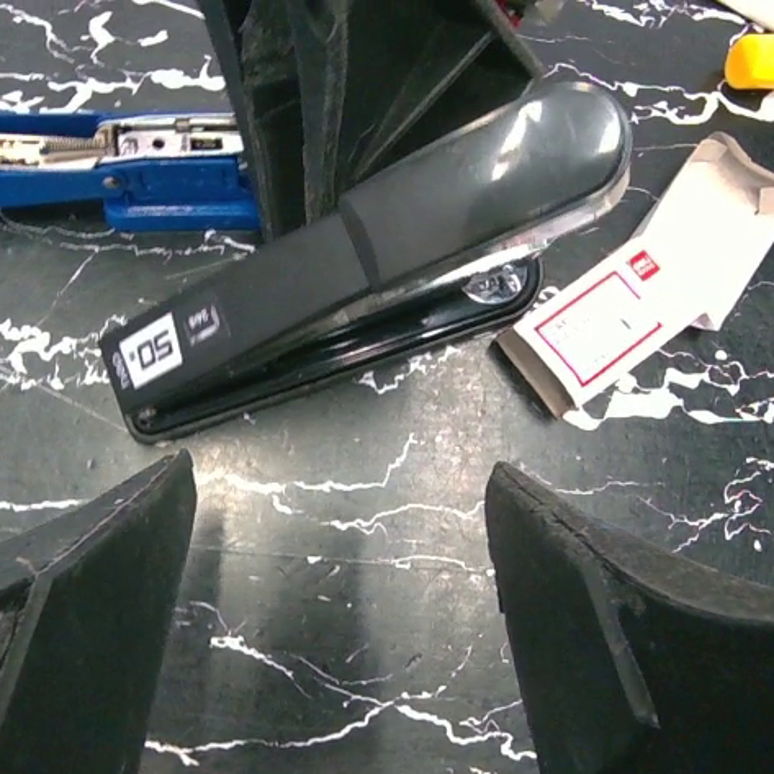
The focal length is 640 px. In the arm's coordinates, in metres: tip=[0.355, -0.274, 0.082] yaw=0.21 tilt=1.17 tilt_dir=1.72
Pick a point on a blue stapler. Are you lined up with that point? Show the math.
Blue stapler: pixel (166, 172)
Spot straight below the gripper: (311, 510)
Offset right in the picture ≈ -0.052 m
Offset up in the picture ≈ 0.105 m
Picture right, in the arm's axes = (cos(yaw), sin(yaw)) = (cos(0.21), sin(0.21)) = (0.978, 0.208)
Picture up, in the arm's axes = (-sin(yaw), cos(yaw)) = (-0.208, 0.978)
Move = offset right × picture right + offset up × picture up = -0.052 × (0.978, 0.208) + 0.105 × (-0.208, 0.978) = (-0.073, 0.092) m
Goal = tip + move = (0.355, -0.274) + (-0.073, 0.092) = (0.282, -0.182) m
Distance to move = √((-0.073)² + 0.092²) = 0.117 m
Lined up (within 0.02 m)? 0.117 ≥ 0.02, so no
